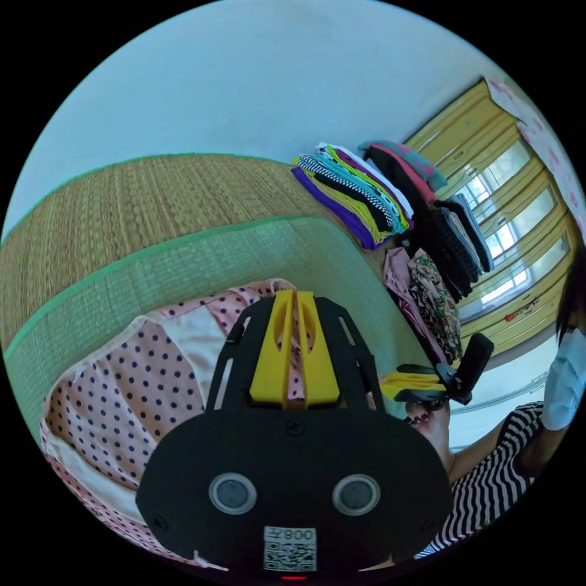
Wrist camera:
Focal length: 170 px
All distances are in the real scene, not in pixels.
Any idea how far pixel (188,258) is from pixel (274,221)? 20.7 centimeters
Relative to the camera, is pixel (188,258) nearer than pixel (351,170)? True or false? true
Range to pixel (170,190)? 23.5 centimeters
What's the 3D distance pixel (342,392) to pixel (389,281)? 54.0 centimeters
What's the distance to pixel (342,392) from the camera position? 6.3 centimeters
